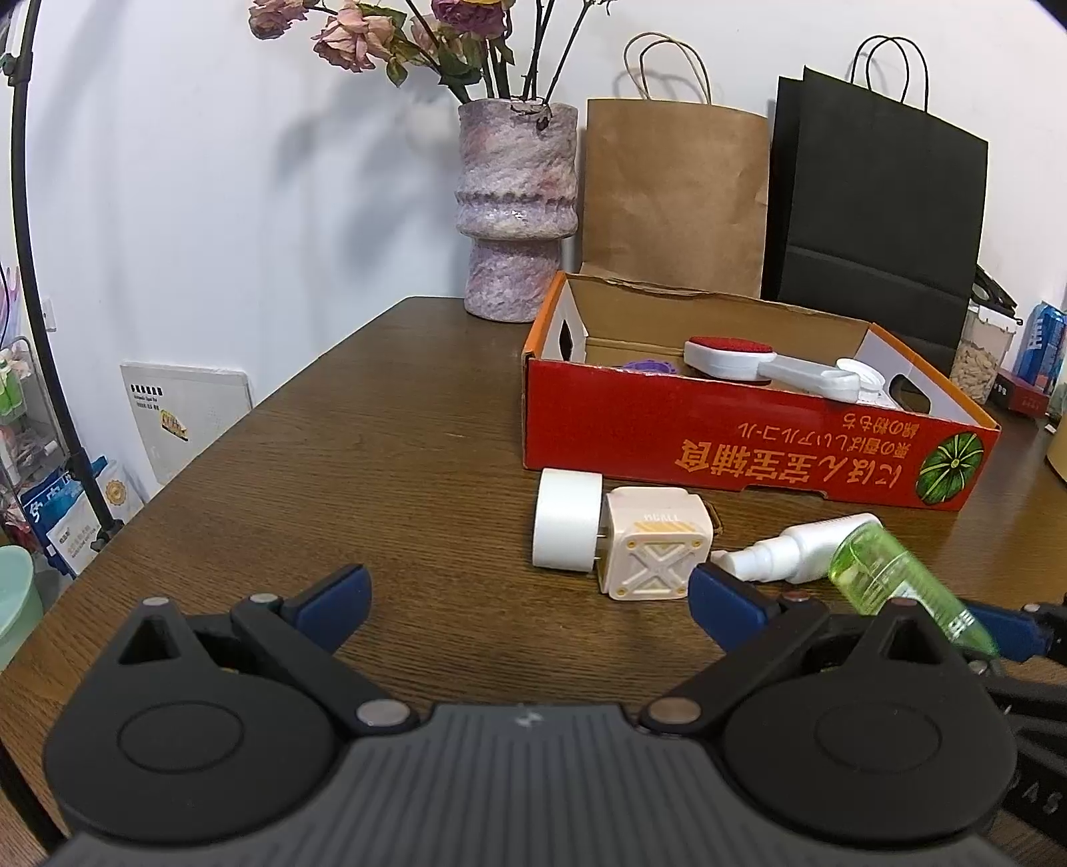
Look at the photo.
**Question:** Relative to where the white roll is in the frame, is the black paper bag at pixel (875, 191) up or down?
**Answer:** up

**Question:** Tell me whether the red cardboard box at pixel (687, 429) is left or right of the black paper bag at pixel (875, 191) in the image.
**Answer:** left

**Question:** In the frame, which way do you look from the brown paper bag at pixel (675, 176) to find the red cardboard box at pixel (687, 429): down or up?
**Answer:** down

**Question:** Is the white roll under 0.01 m wide? True or false?
**Answer:** False.

